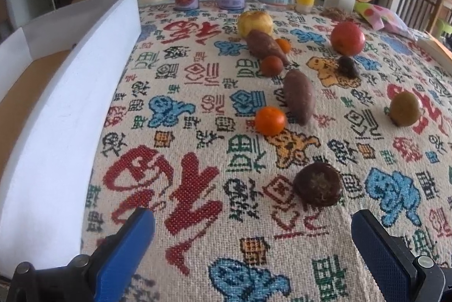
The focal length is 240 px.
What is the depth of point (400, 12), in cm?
188.2
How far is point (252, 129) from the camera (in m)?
0.259
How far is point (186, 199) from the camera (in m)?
0.197
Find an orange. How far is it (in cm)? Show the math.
Location: (270, 120)
Edges: (253, 121), (286, 121)
Size in the image = 286 − 253 = 33 px
True size ≈ 3.4 cm
Distance = focal length × true size / size in the image = 240 × 3.4 / 33 = 24.7 cm
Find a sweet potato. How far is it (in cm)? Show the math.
Location: (298, 95)
Edges: (285, 99), (314, 94)
Size in the image = √((314 − 285)² + (99 − 94)²) = 29 px
True size ≈ 3.4 cm
Distance = focal length × true size / size in the image = 240 × 3.4 / 29 = 28.1 cm
